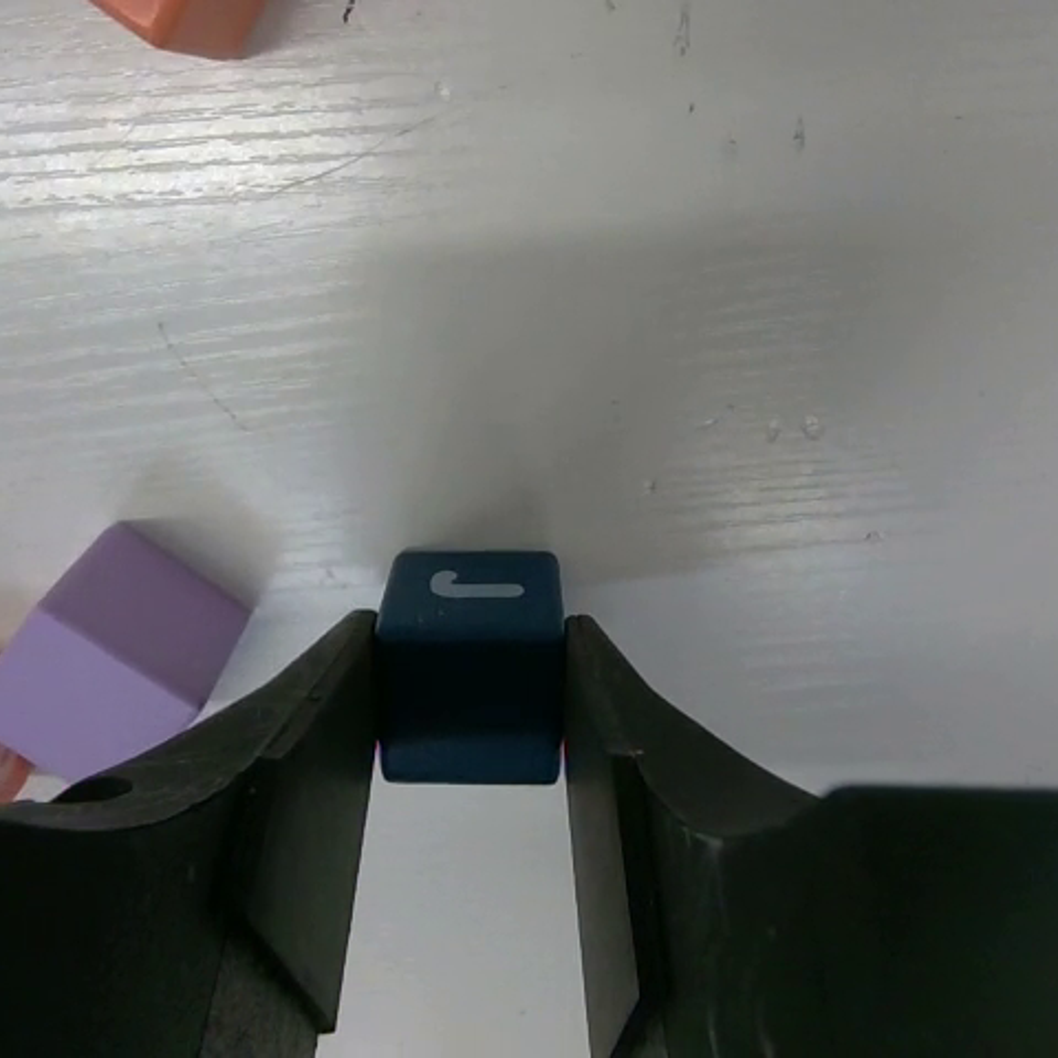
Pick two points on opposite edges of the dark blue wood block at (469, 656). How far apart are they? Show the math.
Physical size ~ 3.9 cm
Endpoints: (469, 552), (469, 783)
Size in the image = 783 - 552 = 231 px
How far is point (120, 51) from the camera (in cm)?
12.2
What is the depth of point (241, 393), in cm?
14.5
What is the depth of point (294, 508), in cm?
15.4
